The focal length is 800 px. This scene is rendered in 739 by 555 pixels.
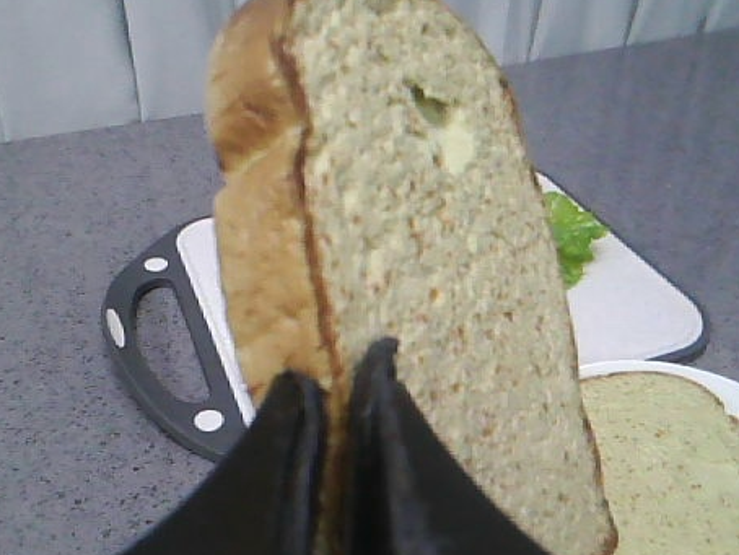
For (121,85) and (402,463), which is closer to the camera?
(402,463)

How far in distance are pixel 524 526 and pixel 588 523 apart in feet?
0.096

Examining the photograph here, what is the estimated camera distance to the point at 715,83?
2.727ft

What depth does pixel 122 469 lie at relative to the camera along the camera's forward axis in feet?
1.346

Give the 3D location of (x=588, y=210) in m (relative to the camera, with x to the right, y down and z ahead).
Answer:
(0.171, -0.052, 0.630)

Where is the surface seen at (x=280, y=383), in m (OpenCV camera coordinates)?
(-0.013, 0.016, 0.117)

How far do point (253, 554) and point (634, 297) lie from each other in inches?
19.51

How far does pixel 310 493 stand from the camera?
0.097 meters

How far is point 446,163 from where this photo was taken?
0.152m

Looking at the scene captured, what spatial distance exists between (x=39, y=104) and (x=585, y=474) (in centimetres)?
61.5

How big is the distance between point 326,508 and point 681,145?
0.688 meters

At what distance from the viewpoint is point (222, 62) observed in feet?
0.416

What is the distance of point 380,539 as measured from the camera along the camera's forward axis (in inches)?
3.44

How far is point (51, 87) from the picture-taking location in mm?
664

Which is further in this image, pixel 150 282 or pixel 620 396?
pixel 150 282

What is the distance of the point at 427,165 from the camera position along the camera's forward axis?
14.6 cm

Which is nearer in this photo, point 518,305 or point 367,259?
point 367,259

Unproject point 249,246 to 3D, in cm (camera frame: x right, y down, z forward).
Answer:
(-1.9, -0.5, 12.4)

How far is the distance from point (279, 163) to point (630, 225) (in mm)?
539

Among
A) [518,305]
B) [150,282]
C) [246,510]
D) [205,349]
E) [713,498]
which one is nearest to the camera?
[246,510]

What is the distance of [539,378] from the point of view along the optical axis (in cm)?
17.2

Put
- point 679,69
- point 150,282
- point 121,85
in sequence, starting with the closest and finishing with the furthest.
point 150,282
point 121,85
point 679,69

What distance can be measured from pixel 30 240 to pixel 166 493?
256 mm
